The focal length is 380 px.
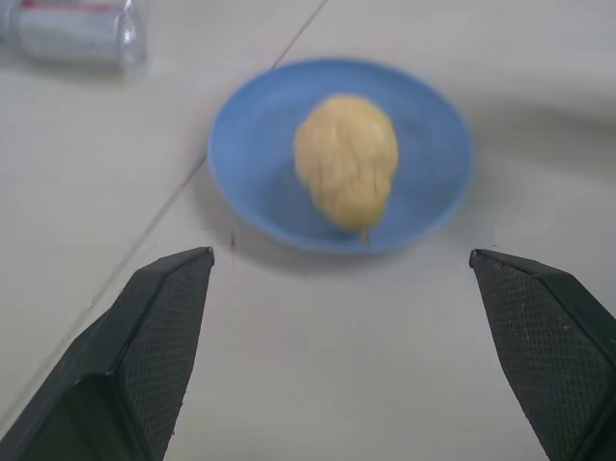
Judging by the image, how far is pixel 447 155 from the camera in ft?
0.935

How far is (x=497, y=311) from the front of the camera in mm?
90

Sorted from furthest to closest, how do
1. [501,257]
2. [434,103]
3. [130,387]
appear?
[434,103]
[501,257]
[130,387]

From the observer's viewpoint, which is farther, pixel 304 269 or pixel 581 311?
pixel 304 269

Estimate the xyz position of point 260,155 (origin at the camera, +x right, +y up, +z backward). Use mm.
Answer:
(-37, 58, -294)

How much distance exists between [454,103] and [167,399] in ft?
1.140

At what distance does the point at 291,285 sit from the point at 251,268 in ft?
0.095

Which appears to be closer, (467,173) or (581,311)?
(581,311)

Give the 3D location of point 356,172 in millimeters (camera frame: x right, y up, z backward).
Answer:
(29, 34, -225)

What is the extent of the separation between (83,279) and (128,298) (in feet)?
0.713

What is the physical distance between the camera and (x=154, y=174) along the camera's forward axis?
0.296 m

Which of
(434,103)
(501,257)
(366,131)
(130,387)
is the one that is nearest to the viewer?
(130,387)

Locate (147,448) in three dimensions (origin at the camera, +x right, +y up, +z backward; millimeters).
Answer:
(-27, -37, -64)

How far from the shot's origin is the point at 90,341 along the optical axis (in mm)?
61

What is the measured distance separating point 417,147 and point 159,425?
27.9 centimetres

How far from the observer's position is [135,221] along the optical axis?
274 millimetres

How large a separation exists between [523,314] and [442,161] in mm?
225

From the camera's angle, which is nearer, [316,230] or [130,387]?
[130,387]

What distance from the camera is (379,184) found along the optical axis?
0.751 ft

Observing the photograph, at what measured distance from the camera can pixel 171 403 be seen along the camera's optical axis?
0.072 metres

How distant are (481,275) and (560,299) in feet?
0.095

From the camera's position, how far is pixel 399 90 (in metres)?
0.321

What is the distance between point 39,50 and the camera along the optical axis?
353 mm
